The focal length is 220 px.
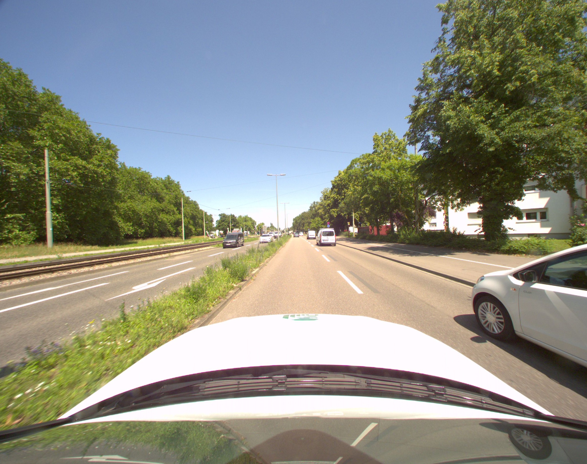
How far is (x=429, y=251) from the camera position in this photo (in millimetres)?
12899

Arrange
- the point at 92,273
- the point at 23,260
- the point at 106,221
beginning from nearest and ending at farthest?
the point at 92,273 → the point at 23,260 → the point at 106,221

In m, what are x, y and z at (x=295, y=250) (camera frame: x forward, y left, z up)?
(18.44, 0.14, -1.63)

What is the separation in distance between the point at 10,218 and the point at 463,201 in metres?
41.6

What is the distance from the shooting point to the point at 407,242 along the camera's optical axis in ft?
64.4

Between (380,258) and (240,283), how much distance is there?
8.40 meters

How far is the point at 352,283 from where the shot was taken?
6.54 m

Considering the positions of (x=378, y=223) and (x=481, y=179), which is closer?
(x=481, y=179)

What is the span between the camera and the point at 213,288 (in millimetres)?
5080

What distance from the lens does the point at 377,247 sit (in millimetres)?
17019

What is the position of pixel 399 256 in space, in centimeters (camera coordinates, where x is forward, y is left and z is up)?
(1179, -546, -134)

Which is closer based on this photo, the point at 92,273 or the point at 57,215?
the point at 92,273

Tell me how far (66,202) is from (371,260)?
37.3m

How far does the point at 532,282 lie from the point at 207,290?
16.6ft

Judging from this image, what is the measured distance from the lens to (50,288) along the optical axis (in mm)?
7592

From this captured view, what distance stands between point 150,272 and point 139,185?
223 ft

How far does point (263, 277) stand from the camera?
7.60 metres

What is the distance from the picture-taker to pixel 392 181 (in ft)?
75.4

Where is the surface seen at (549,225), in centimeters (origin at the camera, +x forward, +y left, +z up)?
(1951, -2236, 44)

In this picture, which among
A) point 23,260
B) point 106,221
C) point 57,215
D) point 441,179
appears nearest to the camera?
point 441,179

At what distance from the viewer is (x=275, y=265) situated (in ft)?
33.8

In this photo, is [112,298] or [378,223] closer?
[112,298]

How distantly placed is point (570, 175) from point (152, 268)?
19.8m
